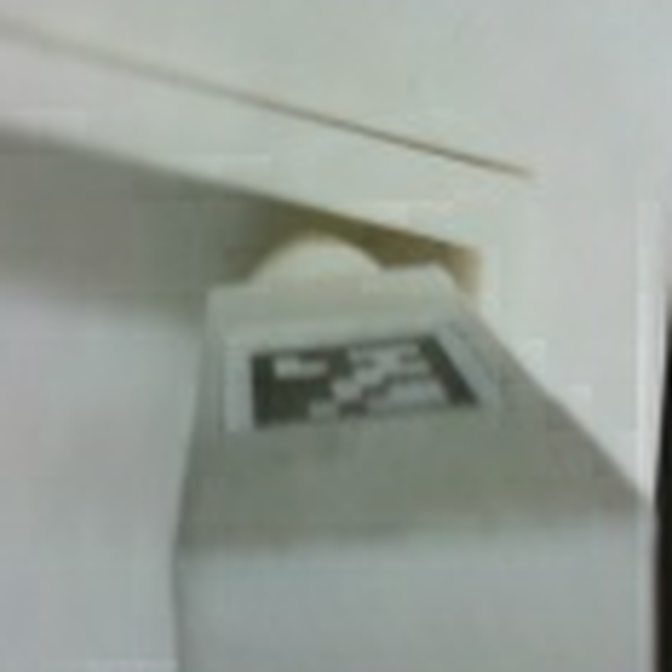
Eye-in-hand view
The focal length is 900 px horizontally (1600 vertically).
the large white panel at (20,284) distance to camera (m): 0.143
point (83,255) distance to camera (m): 0.144
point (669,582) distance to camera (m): 0.157
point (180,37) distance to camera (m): 0.117
